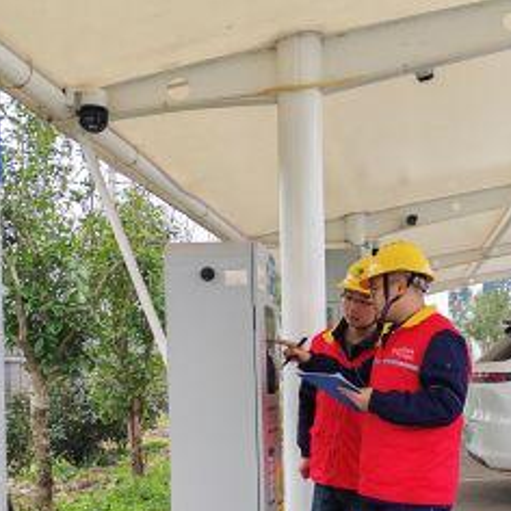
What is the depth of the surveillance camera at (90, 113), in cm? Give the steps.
Edge pixels: (93, 91), (93, 135)
Actual span ≈ 27.2 cm
Span in pixels = 135 − 91 = 44 px
Focal length ≈ 970 px
Distance from the camera = focal length × actual span / span in pixels = 970 × 27.2 / 44 = 599.6 cm
